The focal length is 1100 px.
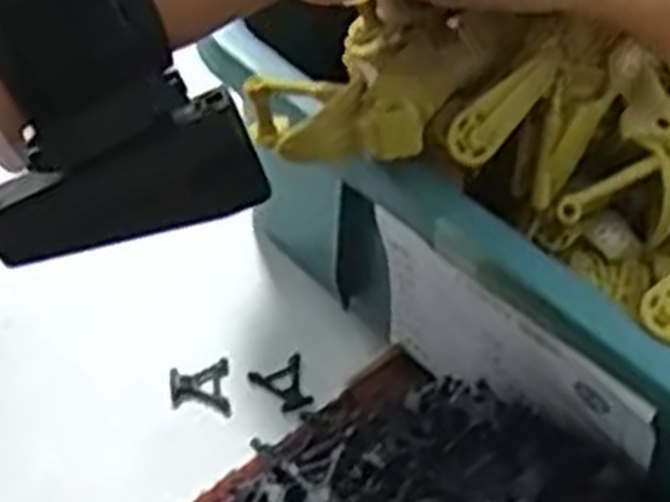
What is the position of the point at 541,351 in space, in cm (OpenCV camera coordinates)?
(6.1, 2.9, 32.2)

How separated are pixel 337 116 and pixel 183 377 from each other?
132mm

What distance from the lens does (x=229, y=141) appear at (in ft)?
0.92

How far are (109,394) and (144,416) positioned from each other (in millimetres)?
15

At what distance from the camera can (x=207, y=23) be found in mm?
263

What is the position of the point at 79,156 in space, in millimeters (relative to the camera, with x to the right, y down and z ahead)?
(-63, -23, 273)

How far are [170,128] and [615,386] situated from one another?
0.14 meters

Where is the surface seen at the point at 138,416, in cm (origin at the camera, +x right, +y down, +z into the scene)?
(-6.7, 5.7, 37.8)

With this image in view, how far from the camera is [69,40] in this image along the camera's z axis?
230 mm

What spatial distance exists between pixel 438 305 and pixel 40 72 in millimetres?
164

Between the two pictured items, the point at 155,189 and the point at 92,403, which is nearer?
the point at 155,189

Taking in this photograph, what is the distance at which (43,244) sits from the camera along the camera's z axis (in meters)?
0.28

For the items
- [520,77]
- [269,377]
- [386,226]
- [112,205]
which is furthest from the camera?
[269,377]

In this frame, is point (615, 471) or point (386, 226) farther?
point (386, 226)

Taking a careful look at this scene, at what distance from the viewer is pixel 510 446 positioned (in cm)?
30.8

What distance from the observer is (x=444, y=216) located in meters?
0.31

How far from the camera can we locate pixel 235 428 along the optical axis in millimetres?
381

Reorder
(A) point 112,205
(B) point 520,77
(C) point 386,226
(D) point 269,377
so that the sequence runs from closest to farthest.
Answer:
(A) point 112,205 < (B) point 520,77 < (C) point 386,226 < (D) point 269,377

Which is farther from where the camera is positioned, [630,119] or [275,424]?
[275,424]

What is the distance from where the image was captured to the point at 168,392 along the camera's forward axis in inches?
15.12

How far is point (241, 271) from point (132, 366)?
5.6 centimetres

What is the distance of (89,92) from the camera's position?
0.25 meters

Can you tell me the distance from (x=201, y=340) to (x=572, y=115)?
159 millimetres
